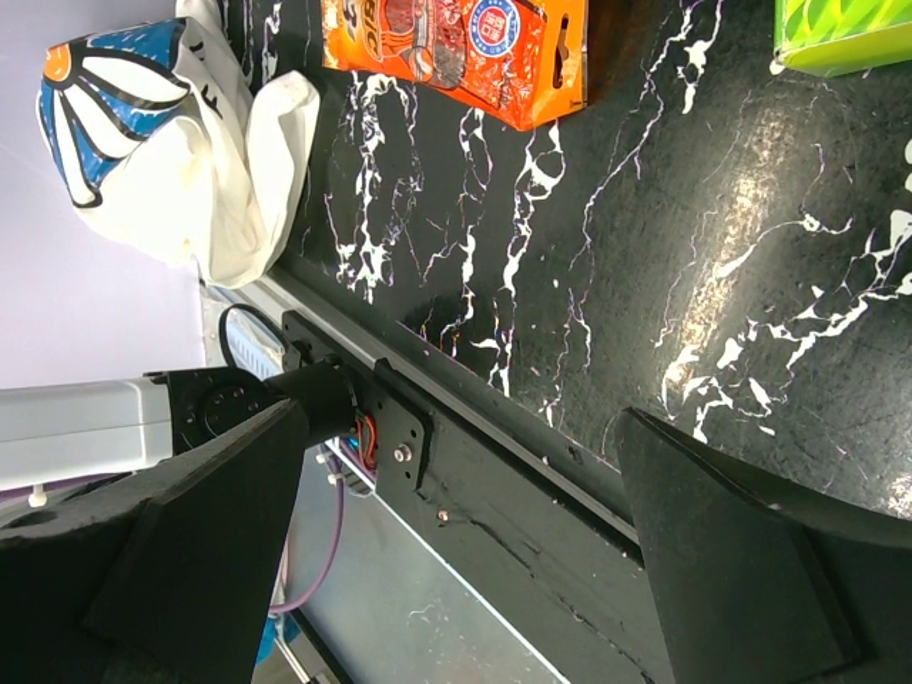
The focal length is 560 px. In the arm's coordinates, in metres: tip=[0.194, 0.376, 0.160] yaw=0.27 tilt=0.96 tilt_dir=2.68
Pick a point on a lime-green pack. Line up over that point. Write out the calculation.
Lime-green pack: at (824, 36)
Spot straight below the gripper: (701, 324)
Offset right in the image ≈ 0.048 m
Offset up in the image ≈ 0.097 m
Image right, in the arm's axes = (cos(yaw), sin(yaw)) = (cos(0.27), sin(0.27)) = (0.964, 0.267)
Image up, in the arm's axes = (-sin(yaw), cos(yaw)) = (-0.267, 0.964)
Move = offset right · image right + offset up · image up = 0.048 · (0.964, 0.267) + 0.097 · (-0.267, 0.964) = (0.020, 0.106) m
Target = tip + move = (0.194, 0.376) + (0.020, 0.106) = (0.214, 0.482) m
Distance to move = √(0.020² + 0.106²) = 0.108 m
Already lined up (within 0.02 m)? 0.108 ≥ 0.02, so no
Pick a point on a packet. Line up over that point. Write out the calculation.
Packet: at (508, 57)
Spot straight below the gripper: (701, 324)
Offset right in the image ≈ -0.088 m
Offset up in the image ≈ 0.115 m
Image right, in the arm's axes = (cos(yaw), sin(yaw)) = (cos(0.27), sin(0.27)) = (0.964, 0.267)
Image up, in the arm's axes = (-sin(yaw), cos(yaw)) = (-0.267, 0.964)
Move = offset right · image right + offset up · image up = -0.088 · (0.964, 0.267) + 0.115 · (-0.267, 0.964) = (-0.116, 0.087) m
Target = tip + move = (0.194, 0.376) + (-0.116, 0.087) = (0.078, 0.463) m
Distance to move = √((-0.116)² + 0.087²) = 0.145 m
Already lined up (within 0.02 m)? 0.145 ≥ 0.02, so no
